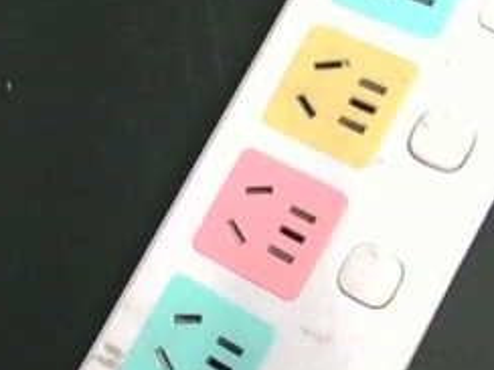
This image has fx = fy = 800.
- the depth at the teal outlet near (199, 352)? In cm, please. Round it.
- 22 cm
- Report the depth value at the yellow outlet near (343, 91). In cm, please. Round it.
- 23 cm
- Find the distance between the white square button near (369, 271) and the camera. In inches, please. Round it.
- 8 in
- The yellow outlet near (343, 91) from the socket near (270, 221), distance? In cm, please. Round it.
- 4 cm
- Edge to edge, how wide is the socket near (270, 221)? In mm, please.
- 33 mm
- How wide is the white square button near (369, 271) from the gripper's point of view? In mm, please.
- 15 mm
